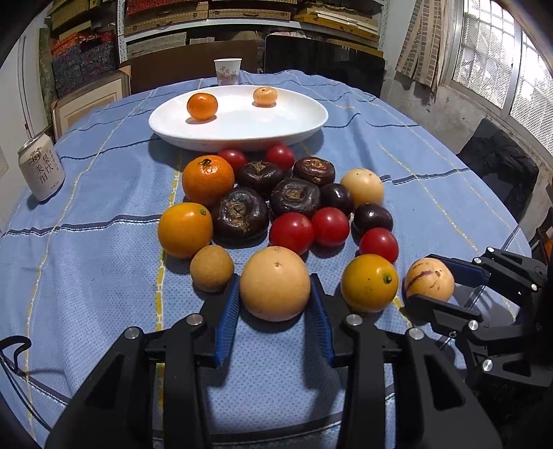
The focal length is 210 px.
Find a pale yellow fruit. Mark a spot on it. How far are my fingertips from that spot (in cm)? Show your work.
Where the fingertips would meet: pixel (273, 283), depth ≈ 13.1 cm
Pale yellow fruit: pixel (274, 289), depth ≈ 9.7 cm
Ahead = object depth − fingertip depth = 9.7 − 13.1 = -3.4 cm
Right of the fingertips ≈ 0.1 cm
Down from the fingertips ≈ -0.6 cm
Total distance = √(ahead² + right² + down²) = √((-3.4)² + 0.1² + (-0.6)²) = 3.5 cm
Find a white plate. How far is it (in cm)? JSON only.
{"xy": [241, 131], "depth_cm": 25.9}
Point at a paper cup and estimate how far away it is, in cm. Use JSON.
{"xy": [226, 71], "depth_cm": 42.2}
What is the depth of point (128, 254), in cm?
13.6
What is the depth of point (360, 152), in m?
0.255
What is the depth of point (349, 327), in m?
0.072
